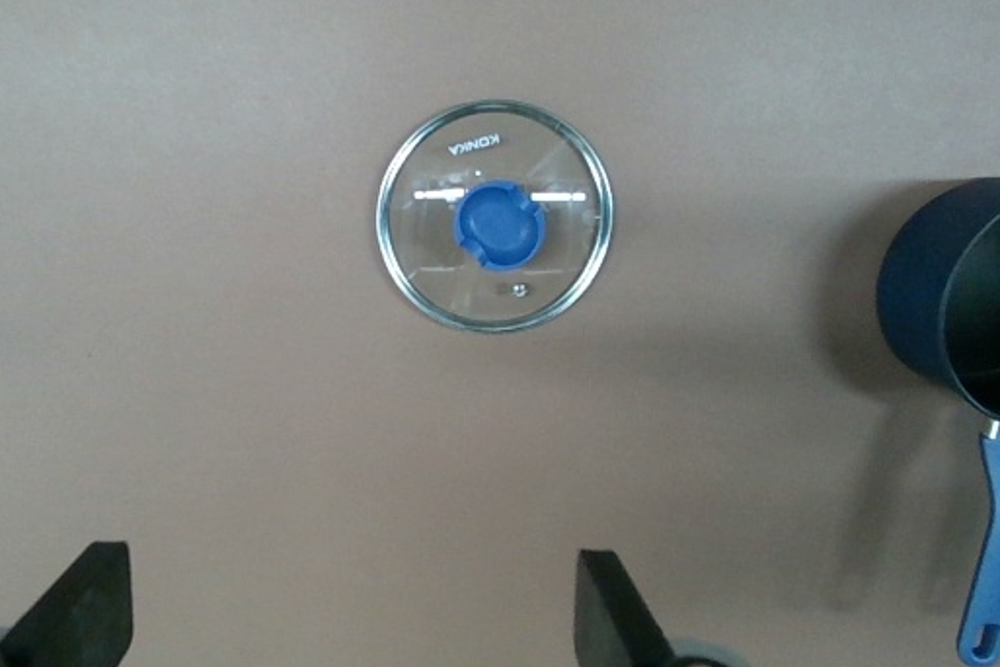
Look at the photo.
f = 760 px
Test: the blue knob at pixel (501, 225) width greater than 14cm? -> no
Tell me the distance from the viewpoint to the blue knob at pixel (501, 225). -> 0.507m
